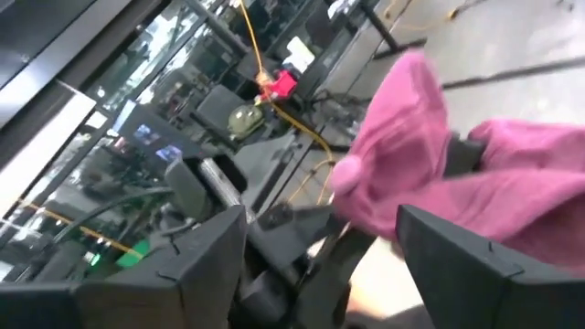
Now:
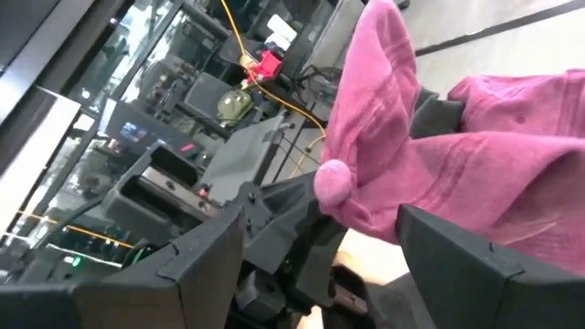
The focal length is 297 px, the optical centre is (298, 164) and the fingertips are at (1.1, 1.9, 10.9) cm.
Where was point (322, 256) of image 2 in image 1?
[333, 276]
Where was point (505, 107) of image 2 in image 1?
[528, 153]
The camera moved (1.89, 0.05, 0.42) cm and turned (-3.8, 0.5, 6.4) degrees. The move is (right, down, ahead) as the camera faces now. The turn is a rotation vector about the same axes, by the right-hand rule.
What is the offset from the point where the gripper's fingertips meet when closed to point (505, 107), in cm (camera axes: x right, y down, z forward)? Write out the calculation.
In image 1: (528, 153)
Lens distortion: small
Without the rotation = (528, 153) rotated by (3.8, -0.5, -6.4) degrees = (522, 108)
Parallax in x = 522 − 505 = 17 px
Pixels from centre = 522 − 298 = 224 px
Depth = (focal length × move right − pixels from centre × move ahead) ÷ parallax = (297 × 1.89 − 224 × 0.42) ÷ 17 = (561.33 − 94.08) ÷ 17 = 467.25 ÷ 17 = 27.5 cm
Right of the camera ≈ 19.5 cm
Down from the camera ≈ -5.4 cm
From the fingertips = (right, down, depth) − fingertips = (19.5, -5.4, 27.5) − (1.1, 1.9, 10.9) = (18.4, -7.3, 16.6) cm
Would the fingertips close on that exact spot? no
